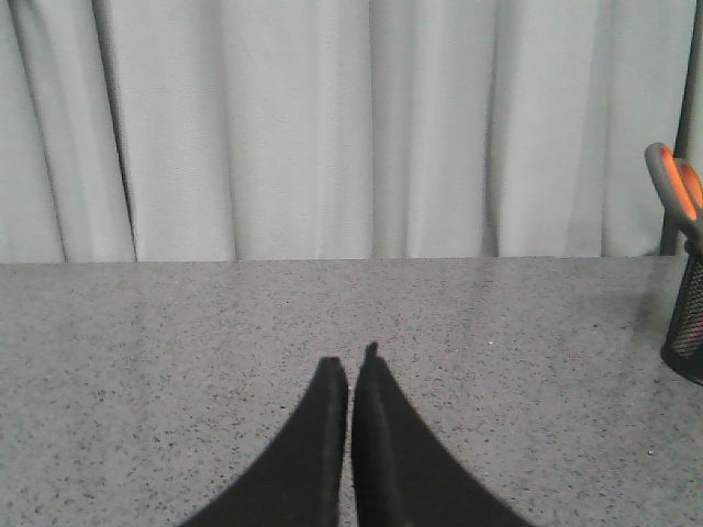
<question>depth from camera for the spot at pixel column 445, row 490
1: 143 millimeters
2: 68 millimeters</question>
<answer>2</answer>
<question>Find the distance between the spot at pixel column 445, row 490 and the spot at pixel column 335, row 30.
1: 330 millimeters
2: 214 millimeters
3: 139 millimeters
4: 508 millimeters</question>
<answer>4</answer>
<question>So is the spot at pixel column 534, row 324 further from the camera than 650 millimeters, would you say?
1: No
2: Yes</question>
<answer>1</answer>
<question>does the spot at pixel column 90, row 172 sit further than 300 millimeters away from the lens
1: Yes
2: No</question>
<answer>1</answer>
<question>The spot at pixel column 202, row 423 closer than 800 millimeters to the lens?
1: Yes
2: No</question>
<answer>1</answer>
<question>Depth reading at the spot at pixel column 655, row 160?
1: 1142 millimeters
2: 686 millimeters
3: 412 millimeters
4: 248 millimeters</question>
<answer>3</answer>
